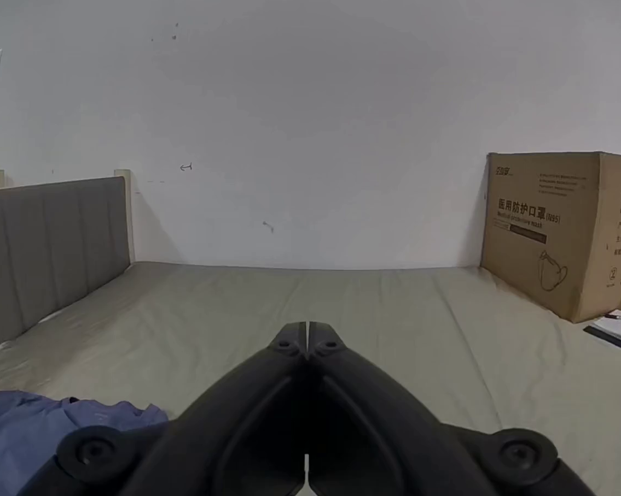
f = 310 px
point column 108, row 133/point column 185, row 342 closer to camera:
Point column 185, row 342
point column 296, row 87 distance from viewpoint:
1048 mm
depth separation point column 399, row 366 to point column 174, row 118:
443 mm
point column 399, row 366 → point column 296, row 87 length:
981 mm
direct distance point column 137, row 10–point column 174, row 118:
554 mm
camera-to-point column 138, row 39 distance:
952 mm
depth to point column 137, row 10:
911 mm
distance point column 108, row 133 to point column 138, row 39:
421 mm
